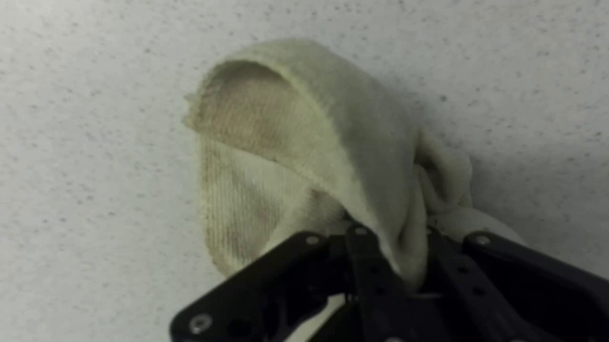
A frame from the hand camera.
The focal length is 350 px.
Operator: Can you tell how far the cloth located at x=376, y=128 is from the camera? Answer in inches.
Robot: 5.1 inches
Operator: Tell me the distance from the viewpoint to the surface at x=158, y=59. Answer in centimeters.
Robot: 16.2 centimeters
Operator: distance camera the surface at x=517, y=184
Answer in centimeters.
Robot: 17.6 centimeters
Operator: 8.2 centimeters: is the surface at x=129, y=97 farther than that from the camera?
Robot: Yes
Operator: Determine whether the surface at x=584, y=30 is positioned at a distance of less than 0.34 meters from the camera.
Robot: Yes
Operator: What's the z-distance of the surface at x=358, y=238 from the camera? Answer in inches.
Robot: 4.8 inches
